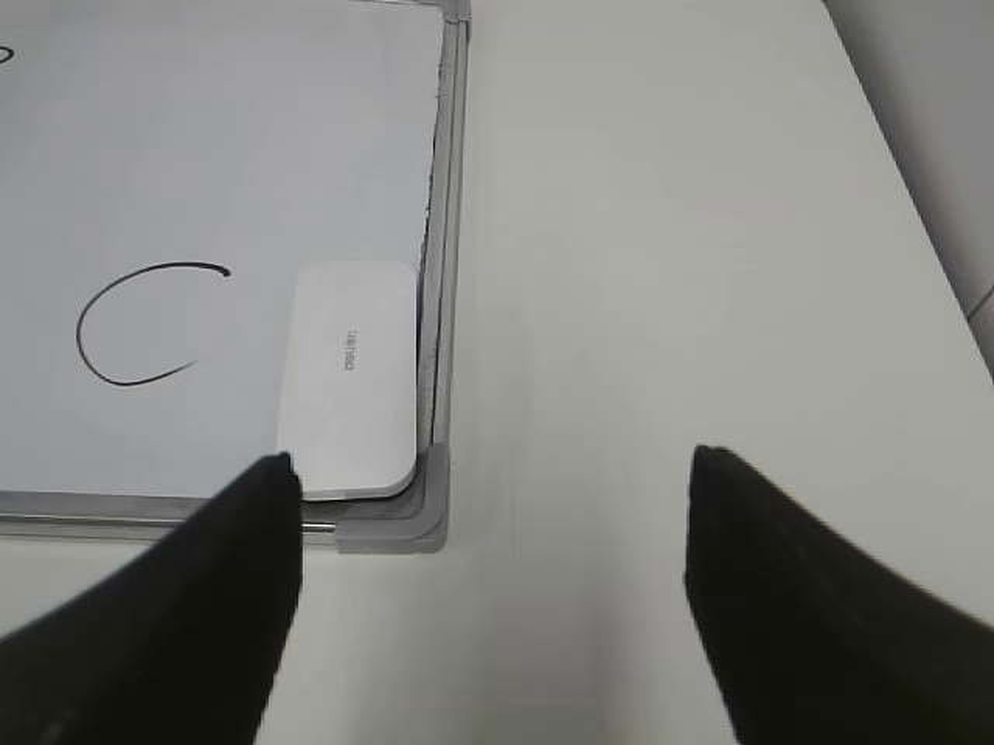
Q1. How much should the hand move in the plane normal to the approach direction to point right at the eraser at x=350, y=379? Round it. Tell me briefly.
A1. You'd move 6 cm left and 9 cm down.

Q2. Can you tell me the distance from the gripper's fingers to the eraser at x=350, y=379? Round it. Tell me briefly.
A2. My estimate: 24 cm.

